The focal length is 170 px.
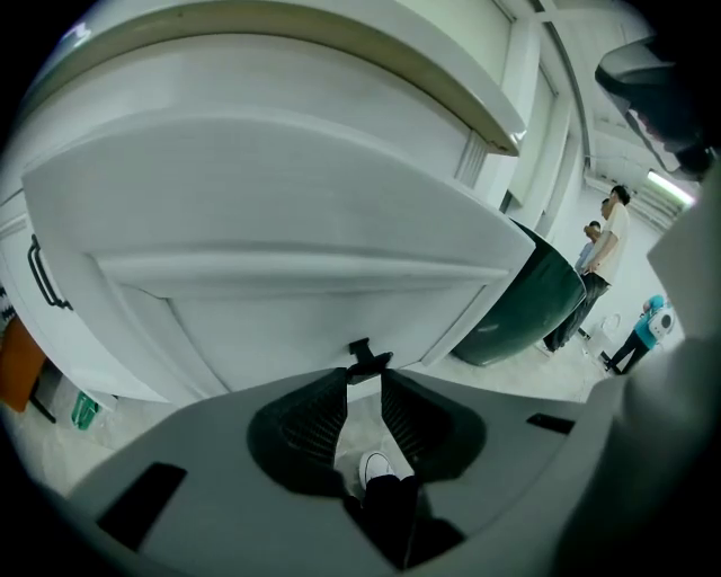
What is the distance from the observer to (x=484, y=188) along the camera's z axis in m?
0.855

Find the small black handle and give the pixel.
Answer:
(368,360)

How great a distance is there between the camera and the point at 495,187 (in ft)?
2.756
